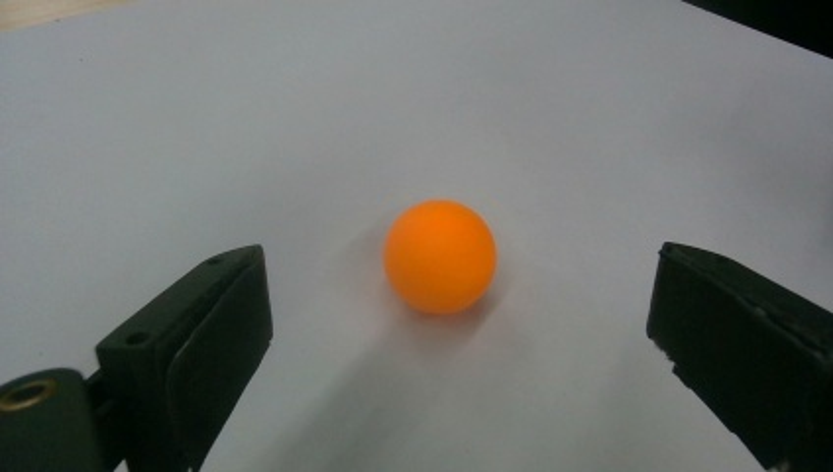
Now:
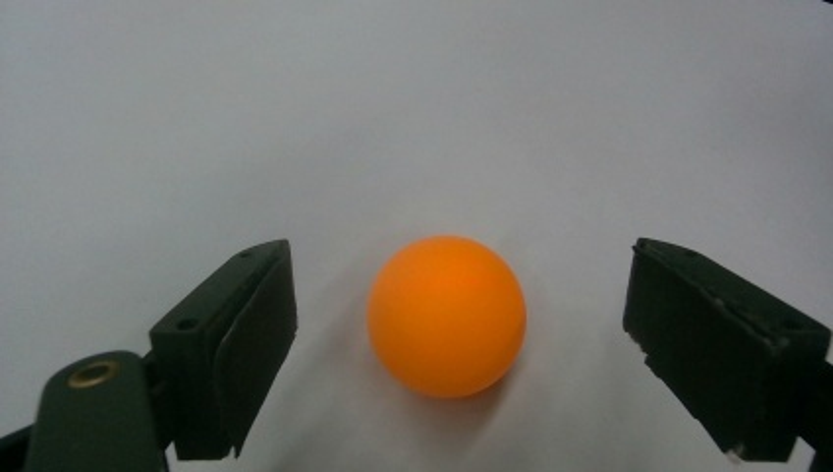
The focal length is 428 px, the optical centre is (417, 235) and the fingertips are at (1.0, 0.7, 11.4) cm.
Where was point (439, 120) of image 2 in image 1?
[437, 124]
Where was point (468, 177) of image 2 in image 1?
[460, 167]
